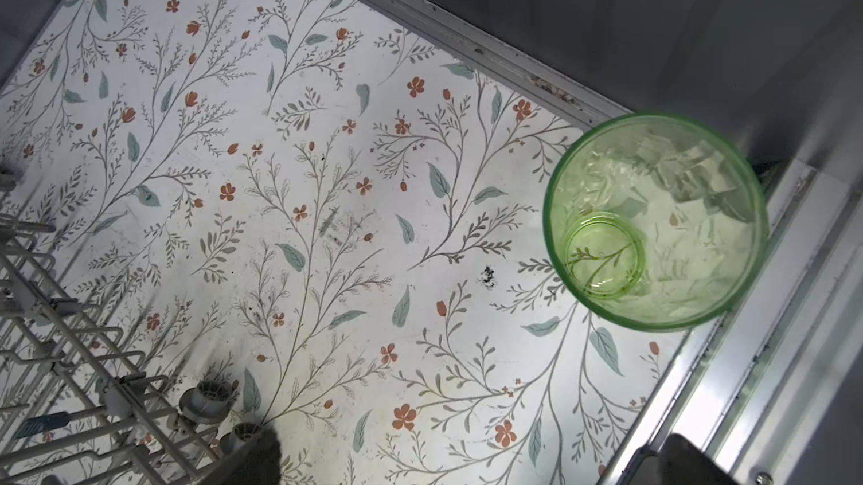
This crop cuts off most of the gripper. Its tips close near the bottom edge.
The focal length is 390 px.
How far are the gripper fingertips from the green cup seen at 644,253?
A. 6.2 cm
B. 11.8 cm
C. 22.4 cm
=> C
Give the distance from the end effector fingertips to the dish rack seen at 101,482.
A. 42.3 cm
B. 174.5 cm
C. 85.9 cm
D. 20.8 cm
=> A
